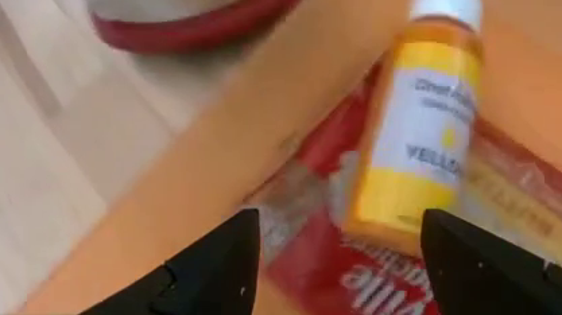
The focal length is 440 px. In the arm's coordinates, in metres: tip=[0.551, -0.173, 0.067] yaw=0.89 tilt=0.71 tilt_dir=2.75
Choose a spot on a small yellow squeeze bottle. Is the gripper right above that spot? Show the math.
Small yellow squeeze bottle: pixel (422, 116)
Going straight down, the gripper lands at: (368, 247)
Gap right in the image ≈ 0.021 m
Gap up in the image ≈ 0.039 m
Image right, in the arm's axes = (cos(yaw), sin(yaw)) = (cos(0.89), sin(0.89)) = (0.629, 0.777)
Image up, in the arm's axes = (-sin(yaw), cos(yaw)) = (-0.777, 0.629)
Move = gap right × image right + gap up × image up = 0.021 × (0.629, 0.777) + 0.039 × (-0.777, 0.629) = (-0.017, 0.041) m
Goal = tip + move = (0.551, -0.173) + (-0.017, 0.041) = (0.534, -0.132) m
Distance to move = √((-0.017)² + 0.041²) = 0.044 m
Lined up (within 0.02 m)? 0.044 ≥ 0.02, so no
